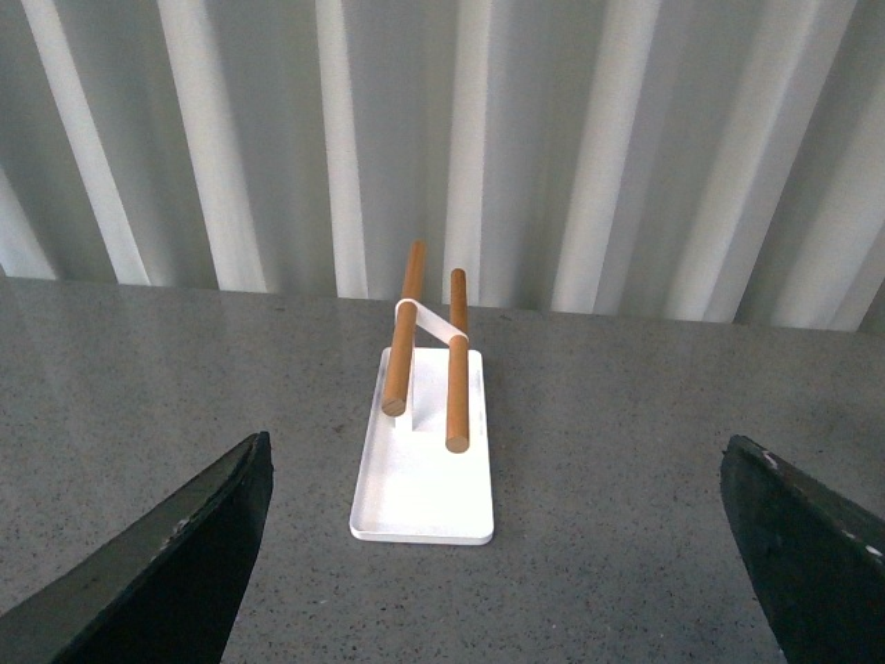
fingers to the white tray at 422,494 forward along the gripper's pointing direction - 243 millimeters
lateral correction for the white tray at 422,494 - left
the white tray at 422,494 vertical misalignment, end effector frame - 258 millimeters down
